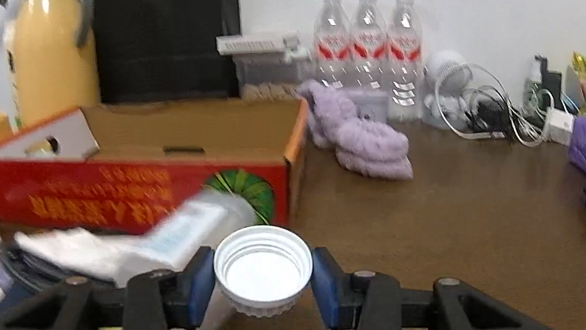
Operator: Assess: is the white cap at pixel (x=263, y=271) narrow enough for a finger spread of 1.7 centimetres? Return a boolean.
Robot: False
Operator: Look at the red box at pixel (x=138, y=190). Is the white cap at pixel (x=263, y=271) farther from the camera than that, or closer?
Robot: Closer
Operator: Against the white cap at pixel (x=263, y=271), is the red box at pixel (x=138, y=190) positioned right or left in this shot?
Robot: Left
Operator: in the picture, is the red box at pixel (x=138, y=190) down or up relative to the white cap at pixel (x=263, y=271)?
Robot: Up
